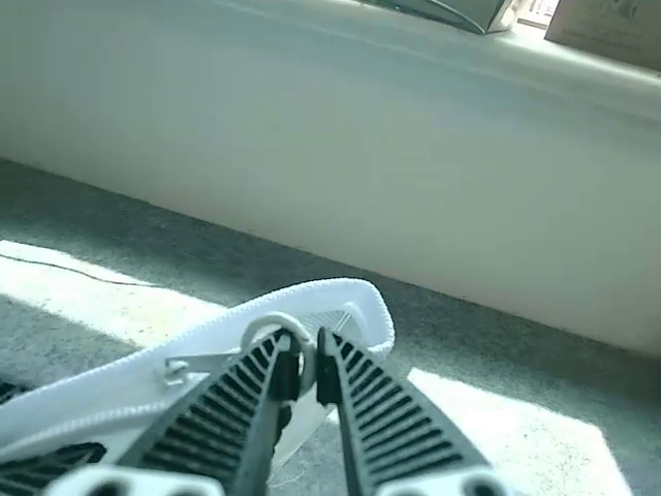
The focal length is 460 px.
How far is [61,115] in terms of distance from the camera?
543 millimetres

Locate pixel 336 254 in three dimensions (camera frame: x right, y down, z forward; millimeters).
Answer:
(-7, 7, 548)

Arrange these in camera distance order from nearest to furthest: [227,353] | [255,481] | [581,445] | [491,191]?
[255,481] < [227,353] < [581,445] < [491,191]

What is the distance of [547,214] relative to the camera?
1.520 feet

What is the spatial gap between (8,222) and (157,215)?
0.481 ft

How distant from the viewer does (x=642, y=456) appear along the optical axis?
39.9 cm

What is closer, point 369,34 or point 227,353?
point 227,353

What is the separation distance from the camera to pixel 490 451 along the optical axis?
371 millimetres

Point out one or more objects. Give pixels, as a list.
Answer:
- pull ring (271,327)

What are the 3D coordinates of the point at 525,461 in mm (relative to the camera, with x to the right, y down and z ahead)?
(144, 168, 369)

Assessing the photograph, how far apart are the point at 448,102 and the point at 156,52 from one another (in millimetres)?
298

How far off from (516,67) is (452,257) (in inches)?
8.06

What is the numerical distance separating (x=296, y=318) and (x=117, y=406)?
5.6 cm

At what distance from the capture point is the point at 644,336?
50.8 cm

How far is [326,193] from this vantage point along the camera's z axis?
1.674ft

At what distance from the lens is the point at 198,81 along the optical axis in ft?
1.58

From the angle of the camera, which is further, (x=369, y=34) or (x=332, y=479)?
(x=369, y=34)

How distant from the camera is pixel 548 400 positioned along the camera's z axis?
431 mm
